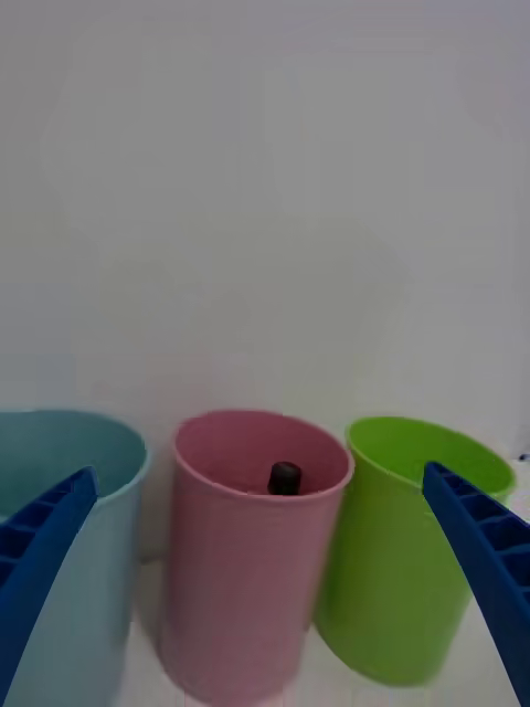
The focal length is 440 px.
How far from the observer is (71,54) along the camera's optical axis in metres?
0.350

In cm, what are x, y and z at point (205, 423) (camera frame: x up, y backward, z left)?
(-6.8, -43.3, 5.7)

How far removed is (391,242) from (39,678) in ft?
1.849

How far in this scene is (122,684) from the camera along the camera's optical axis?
380mm

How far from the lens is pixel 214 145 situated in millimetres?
424

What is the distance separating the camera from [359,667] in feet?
1.403

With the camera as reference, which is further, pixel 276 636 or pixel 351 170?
pixel 351 170

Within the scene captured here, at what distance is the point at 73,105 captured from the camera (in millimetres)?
360

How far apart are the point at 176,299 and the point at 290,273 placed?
0.463ft

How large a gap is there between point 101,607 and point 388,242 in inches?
19.85

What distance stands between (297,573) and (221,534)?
76mm

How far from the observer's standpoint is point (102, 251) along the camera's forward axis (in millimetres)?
403

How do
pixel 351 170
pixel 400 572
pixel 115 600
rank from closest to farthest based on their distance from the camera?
pixel 115 600, pixel 400 572, pixel 351 170

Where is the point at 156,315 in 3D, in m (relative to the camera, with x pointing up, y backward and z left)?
(0.041, -0.445, 0.110)

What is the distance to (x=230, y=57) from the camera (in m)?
0.407

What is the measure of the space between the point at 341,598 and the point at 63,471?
300mm

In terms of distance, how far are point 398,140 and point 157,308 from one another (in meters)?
0.357

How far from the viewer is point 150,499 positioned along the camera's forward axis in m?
0.512

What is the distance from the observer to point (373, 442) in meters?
0.497

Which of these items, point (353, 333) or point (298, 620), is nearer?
point (298, 620)

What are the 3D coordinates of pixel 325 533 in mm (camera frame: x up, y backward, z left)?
(-146, -358, -51)

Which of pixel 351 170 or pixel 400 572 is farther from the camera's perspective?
pixel 351 170

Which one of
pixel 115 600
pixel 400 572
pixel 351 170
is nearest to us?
pixel 115 600
